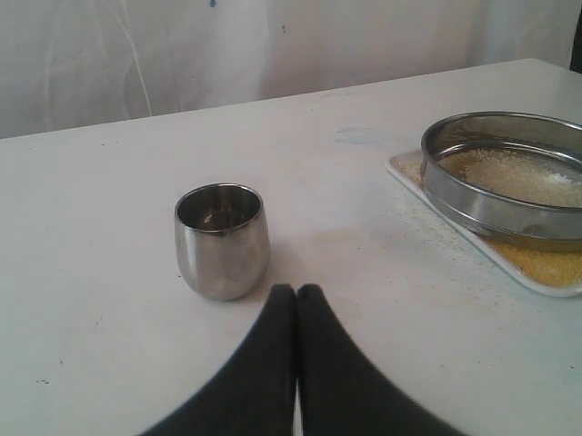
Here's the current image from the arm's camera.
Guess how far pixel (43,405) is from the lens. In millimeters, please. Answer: 275
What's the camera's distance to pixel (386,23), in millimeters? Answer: 817
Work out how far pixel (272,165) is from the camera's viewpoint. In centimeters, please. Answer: 55.2
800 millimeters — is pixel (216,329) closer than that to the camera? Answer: yes
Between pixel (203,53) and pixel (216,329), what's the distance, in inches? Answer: 21.0
